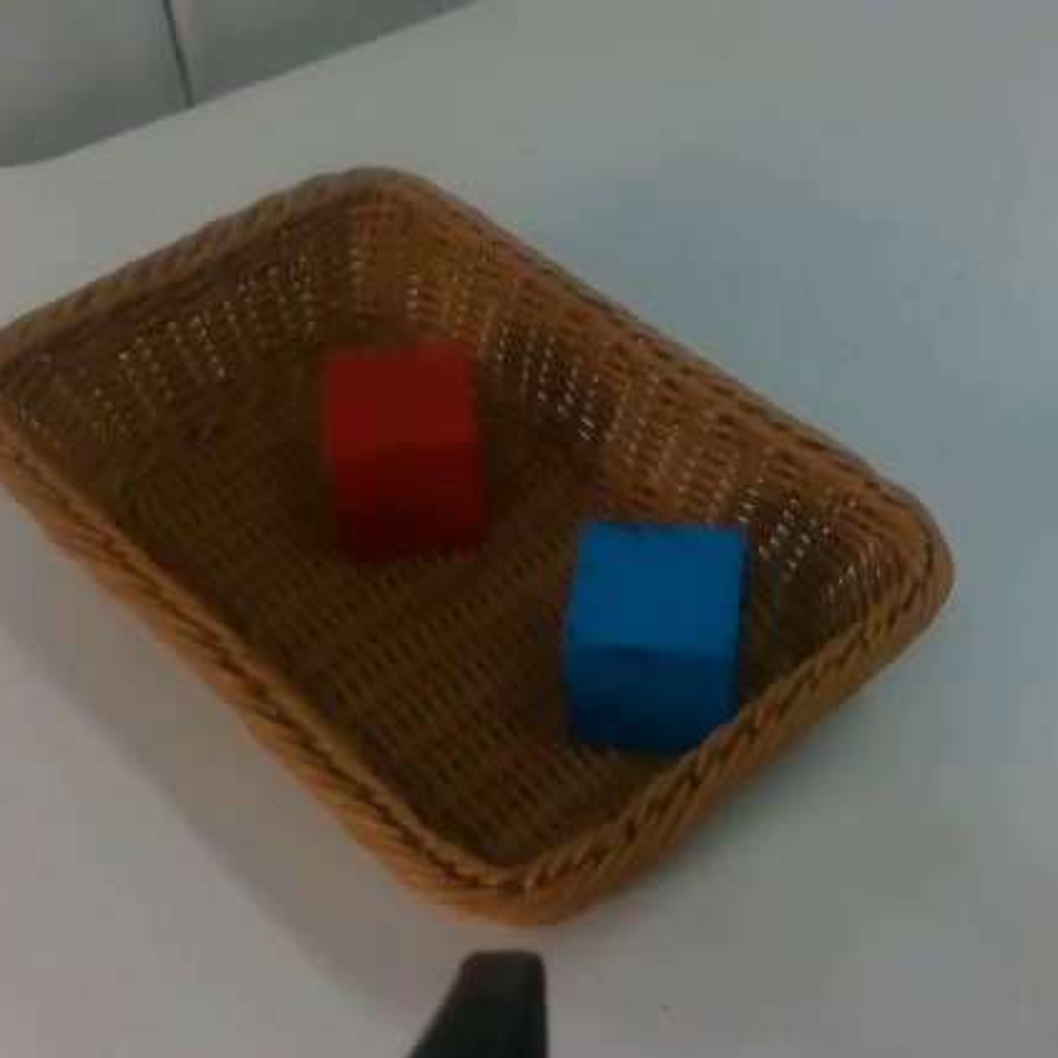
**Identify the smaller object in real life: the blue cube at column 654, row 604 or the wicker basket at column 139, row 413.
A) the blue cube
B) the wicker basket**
A

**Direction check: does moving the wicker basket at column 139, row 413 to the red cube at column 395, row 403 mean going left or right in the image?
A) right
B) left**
A

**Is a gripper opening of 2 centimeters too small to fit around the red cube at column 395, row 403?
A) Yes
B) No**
A

